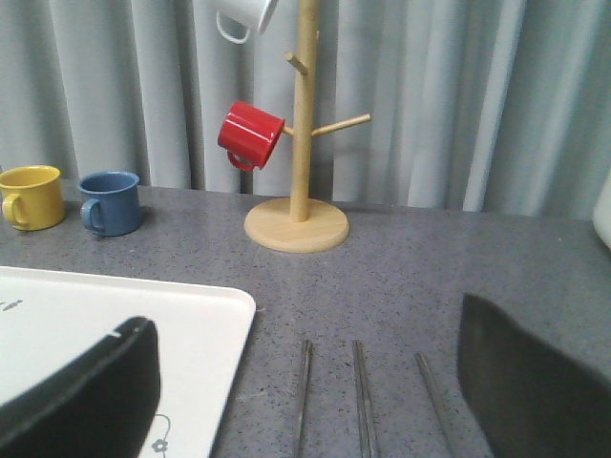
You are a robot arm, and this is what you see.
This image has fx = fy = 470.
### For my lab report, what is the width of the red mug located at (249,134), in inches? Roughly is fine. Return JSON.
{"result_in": 3}

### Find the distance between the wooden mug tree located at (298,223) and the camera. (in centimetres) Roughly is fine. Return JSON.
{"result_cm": 66}

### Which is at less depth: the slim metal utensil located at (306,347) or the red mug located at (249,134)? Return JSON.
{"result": "slim metal utensil"}

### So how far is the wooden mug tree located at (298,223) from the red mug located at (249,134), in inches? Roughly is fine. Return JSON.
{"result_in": 6}

